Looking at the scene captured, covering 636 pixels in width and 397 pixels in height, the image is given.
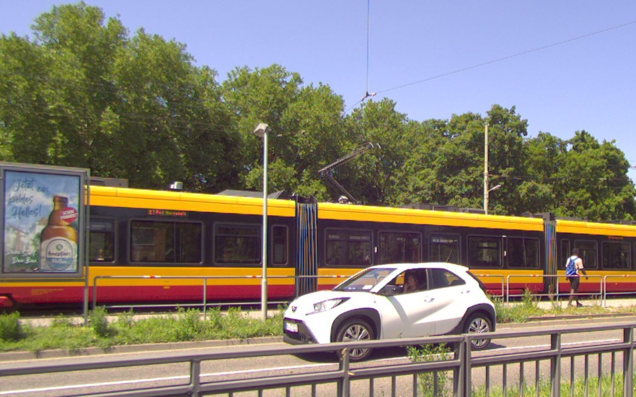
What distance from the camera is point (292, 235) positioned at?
18037 millimetres

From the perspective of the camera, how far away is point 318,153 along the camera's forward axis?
60.3m

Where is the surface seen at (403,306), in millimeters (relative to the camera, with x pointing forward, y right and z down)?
(8677, 1387, 1665)

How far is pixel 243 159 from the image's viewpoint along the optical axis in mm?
63460

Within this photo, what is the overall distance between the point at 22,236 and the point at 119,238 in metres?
5.83

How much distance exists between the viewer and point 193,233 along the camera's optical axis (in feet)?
62.5

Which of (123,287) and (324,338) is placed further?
(123,287)

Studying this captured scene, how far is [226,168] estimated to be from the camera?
60683 mm

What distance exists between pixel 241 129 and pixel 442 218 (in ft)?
135

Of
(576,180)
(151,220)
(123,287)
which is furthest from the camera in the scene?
(576,180)

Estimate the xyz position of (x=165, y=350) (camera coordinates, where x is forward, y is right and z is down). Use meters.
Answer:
(9.38, -2.52, 2.45)

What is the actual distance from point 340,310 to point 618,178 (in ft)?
208

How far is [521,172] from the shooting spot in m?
50.1

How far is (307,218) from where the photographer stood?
724 inches

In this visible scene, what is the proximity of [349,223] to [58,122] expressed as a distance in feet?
119

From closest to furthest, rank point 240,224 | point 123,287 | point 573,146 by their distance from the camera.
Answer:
point 123,287 < point 240,224 < point 573,146

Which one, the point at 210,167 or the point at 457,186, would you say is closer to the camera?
the point at 457,186

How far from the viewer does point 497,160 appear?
49175 mm

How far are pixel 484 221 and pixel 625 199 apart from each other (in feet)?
164

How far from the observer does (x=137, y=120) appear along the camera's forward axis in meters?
50.6

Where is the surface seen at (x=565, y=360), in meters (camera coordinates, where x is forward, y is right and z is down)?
(7.67, 3.70, 2.32)

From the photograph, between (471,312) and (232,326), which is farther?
(232,326)

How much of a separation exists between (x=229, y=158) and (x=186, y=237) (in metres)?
45.4
